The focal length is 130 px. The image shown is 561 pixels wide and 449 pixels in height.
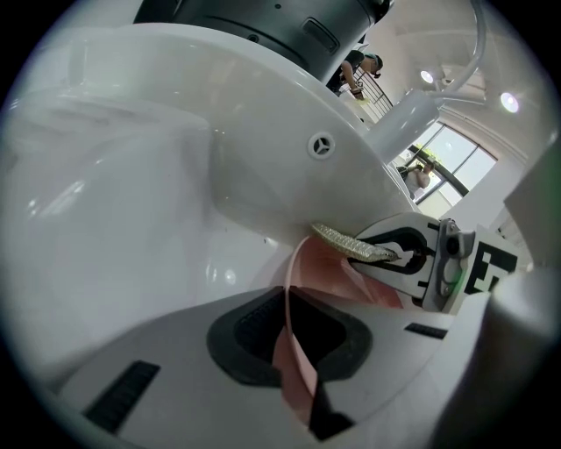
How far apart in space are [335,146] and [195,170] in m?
0.128

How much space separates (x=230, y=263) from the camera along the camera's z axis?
119 mm

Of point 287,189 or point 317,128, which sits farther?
point 287,189

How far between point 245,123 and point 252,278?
0.144 metres

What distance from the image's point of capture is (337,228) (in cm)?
19.1

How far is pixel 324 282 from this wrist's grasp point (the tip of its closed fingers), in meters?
0.076

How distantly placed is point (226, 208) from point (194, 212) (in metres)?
0.038

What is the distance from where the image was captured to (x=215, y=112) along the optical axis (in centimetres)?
7.8

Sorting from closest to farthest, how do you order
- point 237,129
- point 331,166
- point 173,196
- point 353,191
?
point 173,196, point 237,129, point 331,166, point 353,191

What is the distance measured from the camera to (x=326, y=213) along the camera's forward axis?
0.559 ft

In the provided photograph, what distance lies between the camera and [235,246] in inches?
5.09

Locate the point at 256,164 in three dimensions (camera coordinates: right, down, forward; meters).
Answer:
(-0.025, -0.054, 0.118)

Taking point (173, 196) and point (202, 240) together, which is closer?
point (173, 196)

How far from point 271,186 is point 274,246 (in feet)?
0.241

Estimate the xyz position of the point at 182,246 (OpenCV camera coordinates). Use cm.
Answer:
(-7.5, 1.9, 8.4)

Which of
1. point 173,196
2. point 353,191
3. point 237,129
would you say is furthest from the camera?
point 353,191

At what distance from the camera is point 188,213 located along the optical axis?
0.089 meters

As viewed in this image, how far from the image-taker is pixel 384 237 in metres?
0.136

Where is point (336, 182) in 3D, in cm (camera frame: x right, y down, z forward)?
(6.2, -4.5, 14.4)

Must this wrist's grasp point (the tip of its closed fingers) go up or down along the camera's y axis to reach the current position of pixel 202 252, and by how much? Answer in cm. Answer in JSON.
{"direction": "up", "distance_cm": 2.7}

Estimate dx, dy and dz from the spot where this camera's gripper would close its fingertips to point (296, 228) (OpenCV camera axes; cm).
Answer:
(1.1, -4.4, 6.6)

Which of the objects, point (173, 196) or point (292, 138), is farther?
point (292, 138)

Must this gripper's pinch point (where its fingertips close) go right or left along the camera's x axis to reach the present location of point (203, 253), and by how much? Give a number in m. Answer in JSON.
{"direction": "left", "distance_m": 0.077}

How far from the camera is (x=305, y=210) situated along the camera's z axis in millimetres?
163

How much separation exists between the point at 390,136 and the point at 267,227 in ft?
0.648

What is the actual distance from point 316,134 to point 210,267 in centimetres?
15.3

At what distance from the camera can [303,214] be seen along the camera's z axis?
166 mm
